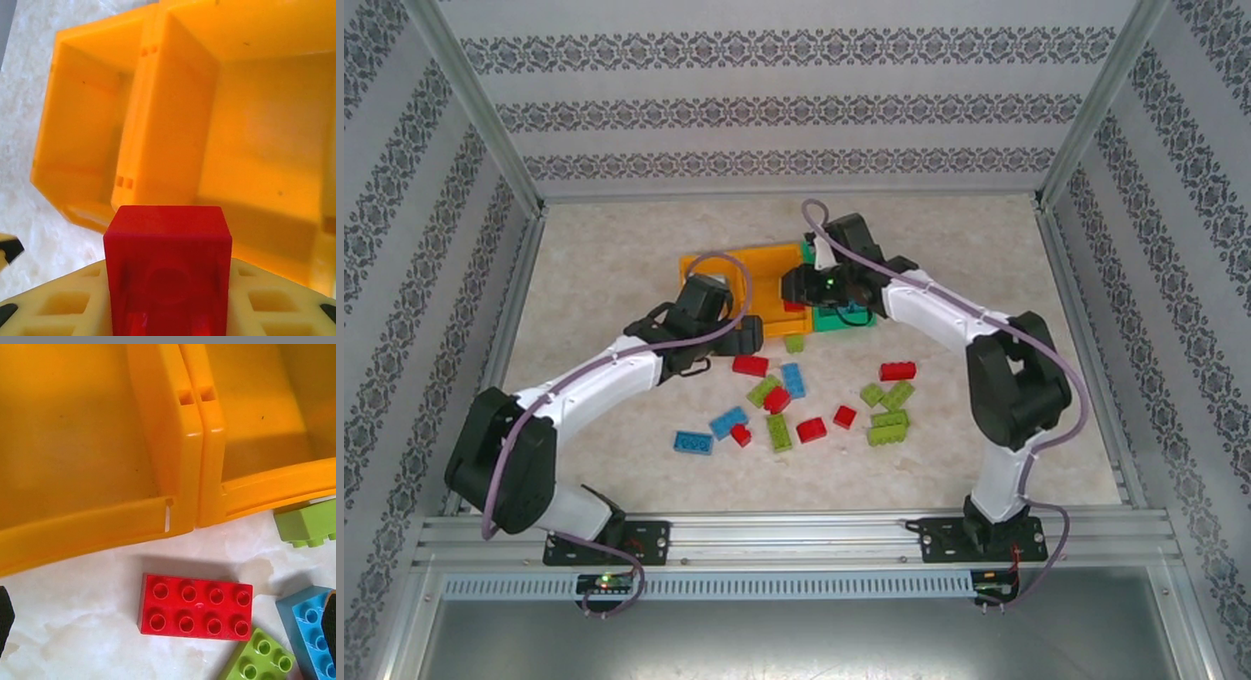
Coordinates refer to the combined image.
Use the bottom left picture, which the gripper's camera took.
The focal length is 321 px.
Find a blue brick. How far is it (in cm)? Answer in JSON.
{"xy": [305, 623], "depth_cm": 18.9}
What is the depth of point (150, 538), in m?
0.17
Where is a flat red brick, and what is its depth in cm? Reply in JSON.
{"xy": [196, 605], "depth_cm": 17.8}
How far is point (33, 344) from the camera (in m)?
0.21
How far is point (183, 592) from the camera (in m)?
0.18
